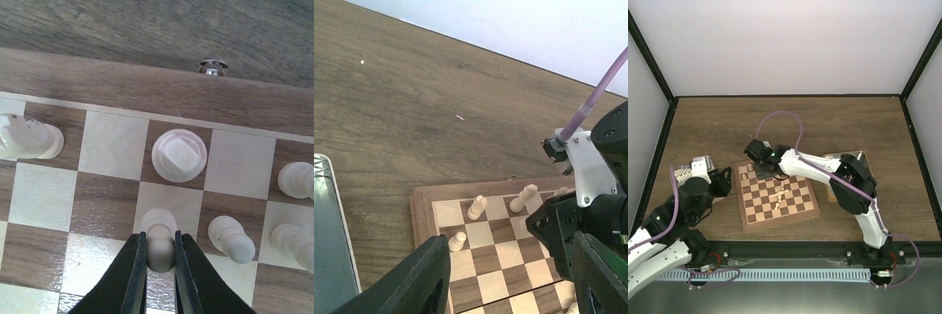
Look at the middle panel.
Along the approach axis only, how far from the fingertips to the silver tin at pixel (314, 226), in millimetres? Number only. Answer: 141
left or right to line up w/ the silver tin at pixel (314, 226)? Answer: left
